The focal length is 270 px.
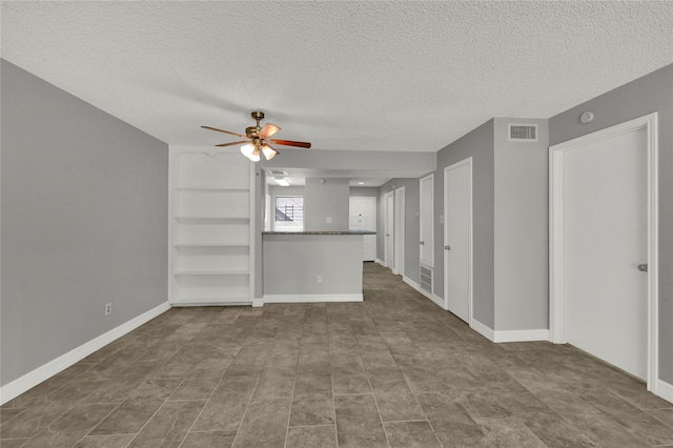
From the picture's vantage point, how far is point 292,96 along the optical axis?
2434mm

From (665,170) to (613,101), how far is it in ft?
2.42

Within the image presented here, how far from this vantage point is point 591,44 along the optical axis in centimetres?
171

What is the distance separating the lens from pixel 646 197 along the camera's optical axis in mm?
2135

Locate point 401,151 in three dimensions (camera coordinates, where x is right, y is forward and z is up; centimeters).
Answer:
(102, 433, 113)

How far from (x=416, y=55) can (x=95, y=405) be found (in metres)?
3.23

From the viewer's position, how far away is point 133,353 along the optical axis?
2639mm

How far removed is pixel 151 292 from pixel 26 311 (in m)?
1.61

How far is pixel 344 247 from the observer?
4.50m

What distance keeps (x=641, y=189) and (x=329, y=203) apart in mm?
4573

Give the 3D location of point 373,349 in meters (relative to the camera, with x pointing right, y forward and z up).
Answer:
(0.37, 2.73, -1.25)

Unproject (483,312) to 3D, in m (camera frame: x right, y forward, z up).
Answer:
(1.67, 3.13, -1.01)

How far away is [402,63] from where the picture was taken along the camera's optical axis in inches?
75.7

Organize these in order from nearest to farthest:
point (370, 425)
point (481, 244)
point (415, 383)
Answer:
point (370, 425)
point (415, 383)
point (481, 244)

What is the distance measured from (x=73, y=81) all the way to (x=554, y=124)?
442cm

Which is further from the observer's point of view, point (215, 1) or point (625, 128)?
point (625, 128)

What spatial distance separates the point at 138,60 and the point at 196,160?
2.42m

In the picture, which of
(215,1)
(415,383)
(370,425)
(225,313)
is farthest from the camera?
(225,313)

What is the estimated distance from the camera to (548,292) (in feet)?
9.67

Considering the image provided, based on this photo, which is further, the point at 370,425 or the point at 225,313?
the point at 225,313

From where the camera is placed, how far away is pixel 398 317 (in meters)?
3.70

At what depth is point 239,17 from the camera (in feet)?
4.90

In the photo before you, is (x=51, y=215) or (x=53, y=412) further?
(x=51, y=215)
